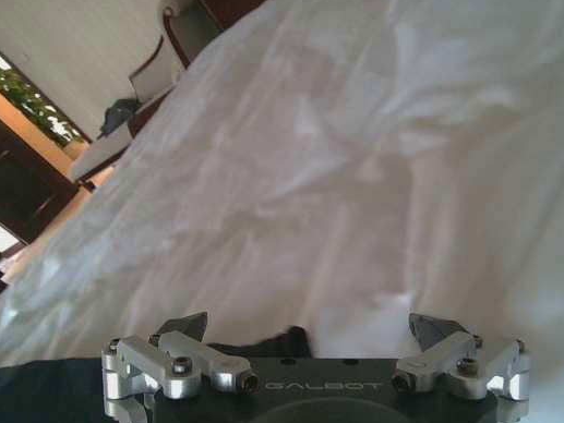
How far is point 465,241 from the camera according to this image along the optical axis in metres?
0.23

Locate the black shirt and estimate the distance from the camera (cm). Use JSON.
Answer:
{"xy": [33, 418], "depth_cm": 32.4}

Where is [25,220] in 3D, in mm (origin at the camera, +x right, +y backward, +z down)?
(-2677, -4476, 98)

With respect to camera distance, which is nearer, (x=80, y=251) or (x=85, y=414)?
(x=85, y=414)

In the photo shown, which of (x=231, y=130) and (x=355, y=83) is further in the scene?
(x=231, y=130)

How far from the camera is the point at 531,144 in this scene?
243 mm

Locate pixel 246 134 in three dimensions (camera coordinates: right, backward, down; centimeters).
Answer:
(-4.6, -55.4, -9.8)

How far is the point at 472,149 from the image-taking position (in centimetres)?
27.4

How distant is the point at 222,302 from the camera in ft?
1.07

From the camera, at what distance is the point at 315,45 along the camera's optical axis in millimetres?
655

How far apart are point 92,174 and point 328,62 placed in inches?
141.72

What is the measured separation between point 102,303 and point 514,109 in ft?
1.39

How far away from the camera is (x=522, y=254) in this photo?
19.7cm

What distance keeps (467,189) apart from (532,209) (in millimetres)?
46

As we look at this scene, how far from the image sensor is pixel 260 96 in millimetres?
642

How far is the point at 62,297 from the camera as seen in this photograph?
1.774 feet

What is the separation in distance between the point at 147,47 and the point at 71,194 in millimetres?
2146

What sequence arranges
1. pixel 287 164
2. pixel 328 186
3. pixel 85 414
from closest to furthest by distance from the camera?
pixel 85 414 < pixel 328 186 < pixel 287 164
